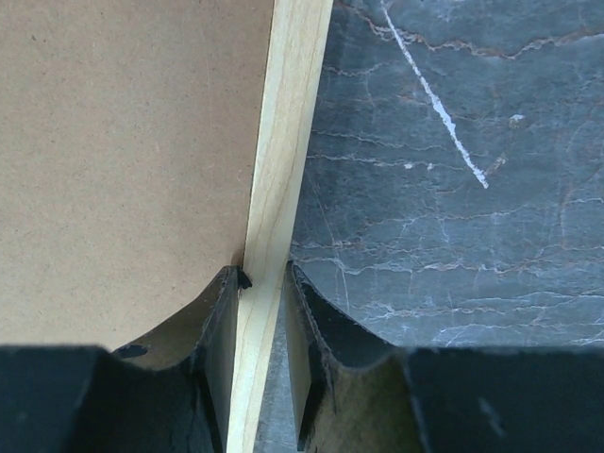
The thin white scratch at x=398, y=40 lies to the gripper's right.
